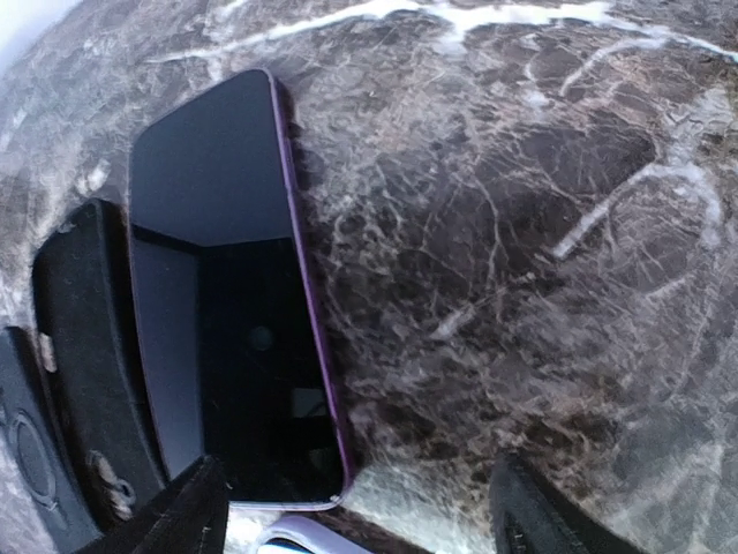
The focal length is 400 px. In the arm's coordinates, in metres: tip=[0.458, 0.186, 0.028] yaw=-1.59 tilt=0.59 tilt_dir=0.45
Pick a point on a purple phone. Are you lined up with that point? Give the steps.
Purple phone: at (234, 352)
Going straight down, the gripper lands at: (374, 459)
Error right in the image ≈ -0.042 m
Error up in the image ≈ 0.031 m
Image right, in the arm's axes = (cos(yaw), sin(yaw)) = (cos(-1.59), sin(-1.59)) = (-0.019, -1.000)
Image up, in the arm's axes = (-sin(yaw), cos(yaw)) = (1.000, -0.019)
Move = error right × image right + error up × image up = -0.042 × (-0.019, -1.000) + 0.031 × (1.000, -0.019) = (0.032, 0.041) m
New position = tip + move = (0.458, 0.186) + (0.032, 0.041) = (0.490, 0.227) m
Distance to move = √(0.032² + 0.041²) = 0.052 m
Lined up (within 0.02 m)? 0.052 ≥ 0.02, so no
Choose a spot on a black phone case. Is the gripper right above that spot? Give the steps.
Black phone case: at (44, 466)
Going straight down, the gripper lands at: (374, 459)
Error right in the image ≈ -0.181 m
Error up in the image ≈ -0.045 m
Image right, in the arm's axes = (cos(yaw), sin(yaw)) = (cos(-1.59), sin(-1.59)) = (-0.019, -1.000)
Image up, in the arm's axes = (-sin(yaw), cos(yaw)) = (1.000, -0.019)
Move = error right × image right + error up × image up = -0.181 × (-0.019, -1.000) + (-0.045) × (1.000, -0.019) = (-0.042, 0.182) m
New position = tip + move = (0.458, 0.186) + (-0.042, 0.182) = (0.416, 0.368) m
Distance to move = √((-0.042)² + 0.182²) = 0.187 m
Lined up (within 0.02 m)? 0.187 ≥ 0.02, so no
